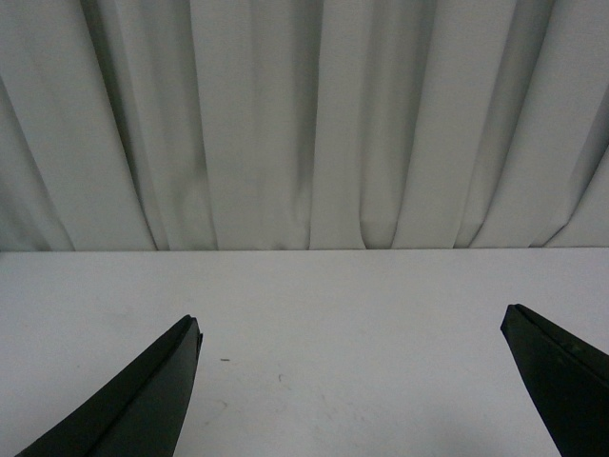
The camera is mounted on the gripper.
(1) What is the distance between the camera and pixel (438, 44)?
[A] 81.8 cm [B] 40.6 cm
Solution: B
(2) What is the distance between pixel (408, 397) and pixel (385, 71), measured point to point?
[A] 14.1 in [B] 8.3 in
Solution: A
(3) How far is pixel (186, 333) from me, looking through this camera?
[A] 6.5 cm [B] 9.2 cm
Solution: B
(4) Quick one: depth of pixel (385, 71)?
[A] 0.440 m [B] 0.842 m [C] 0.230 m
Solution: A
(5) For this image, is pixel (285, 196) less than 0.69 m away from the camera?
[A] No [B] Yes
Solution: B
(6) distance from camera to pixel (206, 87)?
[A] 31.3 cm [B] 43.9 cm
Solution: B
